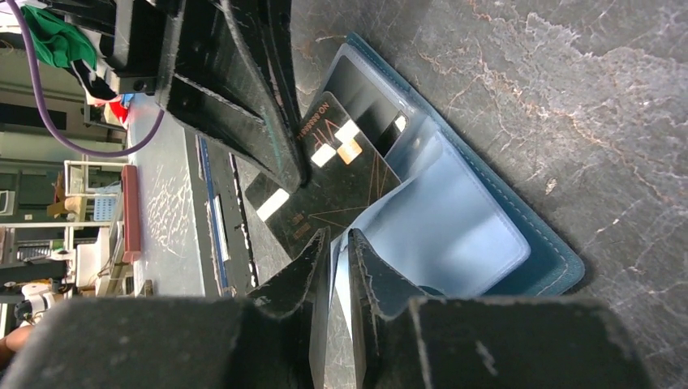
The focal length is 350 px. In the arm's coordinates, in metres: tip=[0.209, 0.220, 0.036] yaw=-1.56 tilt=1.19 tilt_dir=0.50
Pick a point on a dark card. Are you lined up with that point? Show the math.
Dark card: at (354, 178)
Where the gripper would land if lowered vertically: (388, 233)
Error right in the image ≈ -0.002 m
Error up in the image ≈ 0.025 m
Image right, in the arm's axes = (cos(yaw), sin(yaw)) = (cos(-1.56), sin(-1.56)) = (0.011, -1.000)
Image up, in the arm's axes = (-sin(yaw), cos(yaw)) = (1.000, 0.011)
Move = error right * image right + error up * image up = -0.002 * (0.011, -1.000) + 0.025 * (1.000, 0.011) = (0.025, 0.002) m
Goal = tip + move = (0.209, 0.220) + (0.025, 0.002) = (0.234, 0.222) m
Length of the move = sqrt(0.025^2 + 0.002^2) = 0.025 m
Lined up (within 0.02 m)? 0.025 >= 0.02, so no
